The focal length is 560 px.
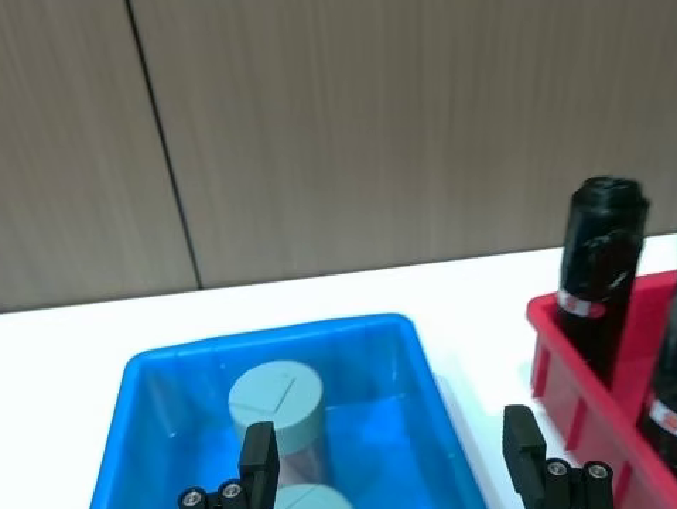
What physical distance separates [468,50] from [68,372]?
0.408 meters

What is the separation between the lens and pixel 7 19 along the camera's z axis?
39.7 centimetres

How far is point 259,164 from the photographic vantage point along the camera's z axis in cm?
47.4

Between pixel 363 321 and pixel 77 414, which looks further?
pixel 77 414

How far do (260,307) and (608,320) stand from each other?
293mm

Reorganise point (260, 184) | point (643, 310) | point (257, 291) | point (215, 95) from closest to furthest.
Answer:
1. point (643, 310)
2. point (215, 95)
3. point (260, 184)
4. point (257, 291)

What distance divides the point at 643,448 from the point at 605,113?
327 millimetres

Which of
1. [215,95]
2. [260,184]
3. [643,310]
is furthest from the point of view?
[260,184]

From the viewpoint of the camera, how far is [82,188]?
46.7cm

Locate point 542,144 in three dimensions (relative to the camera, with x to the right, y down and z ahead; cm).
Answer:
(18.4, -9.9, 49.2)

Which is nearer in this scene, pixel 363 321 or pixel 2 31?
pixel 363 321

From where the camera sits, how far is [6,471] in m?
0.372

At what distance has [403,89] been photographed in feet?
1.487

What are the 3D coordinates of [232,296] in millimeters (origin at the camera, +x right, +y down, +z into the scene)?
(-97, 38, 519)

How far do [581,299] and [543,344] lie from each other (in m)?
0.051

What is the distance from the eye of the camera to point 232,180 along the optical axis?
1.569ft

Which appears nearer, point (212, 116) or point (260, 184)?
point (212, 116)

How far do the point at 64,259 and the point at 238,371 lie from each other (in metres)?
0.239

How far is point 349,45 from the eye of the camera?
431mm

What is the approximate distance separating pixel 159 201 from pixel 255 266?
10.4 cm

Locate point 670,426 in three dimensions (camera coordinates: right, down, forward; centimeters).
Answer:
(15.1, 7.8, 24.5)

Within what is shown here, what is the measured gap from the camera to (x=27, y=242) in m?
0.486

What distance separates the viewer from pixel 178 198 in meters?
0.486
